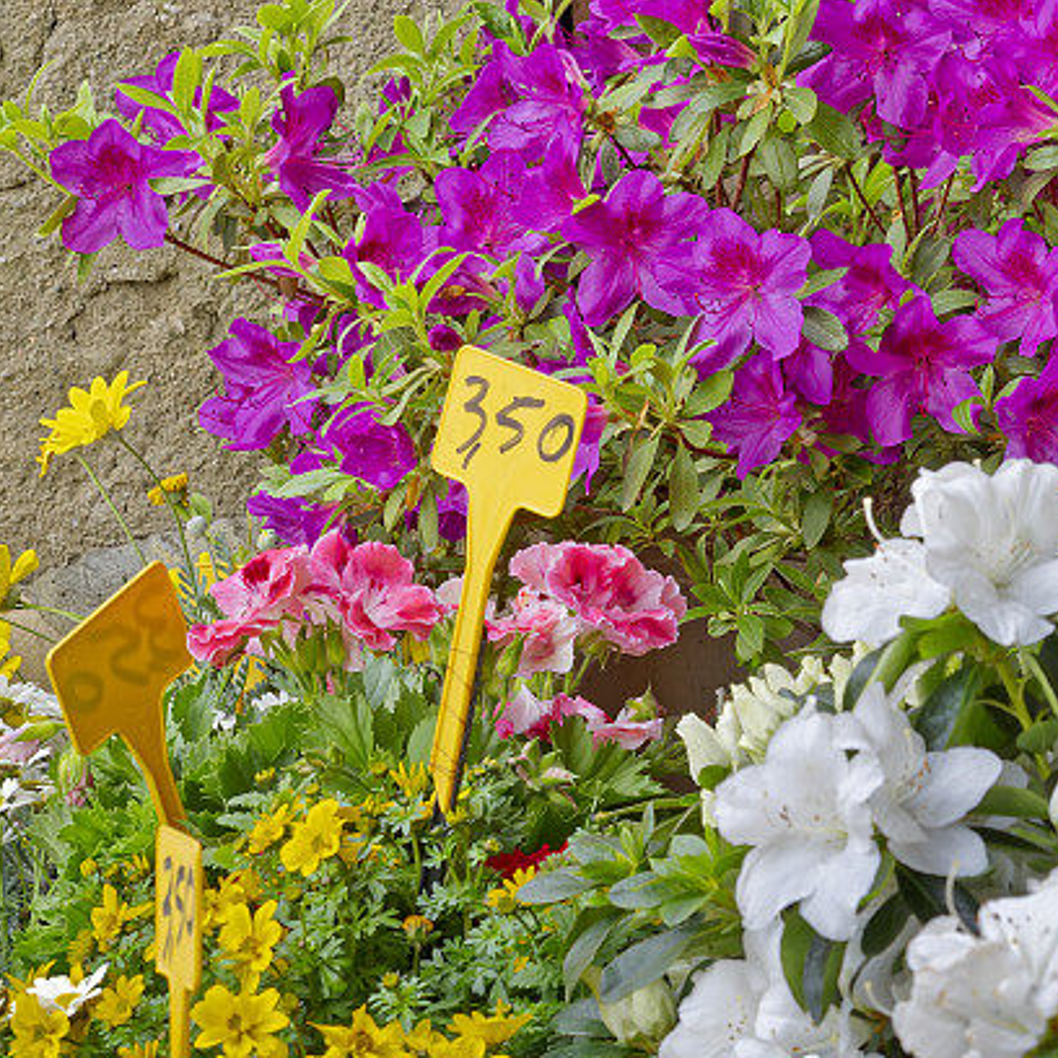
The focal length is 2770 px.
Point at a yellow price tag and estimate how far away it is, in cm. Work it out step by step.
Pixel: (499, 481)
Opposite edges: (442, 807), (519, 366)
Size in the image = sqrt((519 - 442)^2 + (807 - 366)^2) = 448 px
Actual size ≈ 16.2 cm
Depth = focal length * actual size / size in the image = 2770 * 16.2 / 448 = 100.2 cm
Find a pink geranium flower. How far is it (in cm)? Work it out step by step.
Pixel: (605, 592)
Opposite edges: (514, 556), (680, 623)
Size in the image = sqrt((680 - 514)^2 + (623 - 556)^2) = 179 px
Actual size ≈ 7.1 cm
Depth = focal length * actual size / size in the image = 2770 * 7.1 / 179 = 109.9 cm
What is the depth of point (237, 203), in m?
1.211
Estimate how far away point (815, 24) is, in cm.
112.9
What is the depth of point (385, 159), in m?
1.263
